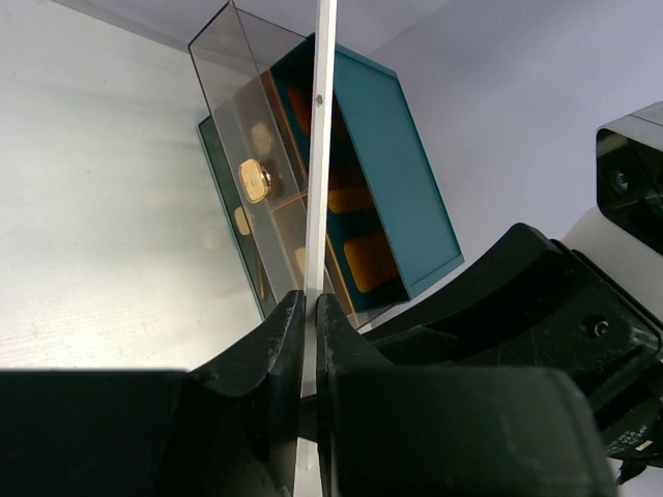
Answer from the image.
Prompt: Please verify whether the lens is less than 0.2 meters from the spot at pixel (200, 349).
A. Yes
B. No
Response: B. No

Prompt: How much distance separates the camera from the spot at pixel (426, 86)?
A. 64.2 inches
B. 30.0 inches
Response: B. 30.0 inches

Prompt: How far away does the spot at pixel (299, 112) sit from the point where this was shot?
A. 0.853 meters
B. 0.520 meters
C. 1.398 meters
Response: B. 0.520 meters

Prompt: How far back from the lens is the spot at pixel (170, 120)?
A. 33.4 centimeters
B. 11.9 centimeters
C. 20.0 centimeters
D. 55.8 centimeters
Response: D. 55.8 centimeters

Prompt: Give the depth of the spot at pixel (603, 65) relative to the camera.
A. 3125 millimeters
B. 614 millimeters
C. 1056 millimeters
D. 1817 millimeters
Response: B. 614 millimeters

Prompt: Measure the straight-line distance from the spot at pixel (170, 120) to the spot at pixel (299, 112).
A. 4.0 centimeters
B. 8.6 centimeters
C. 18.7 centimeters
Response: C. 18.7 centimeters

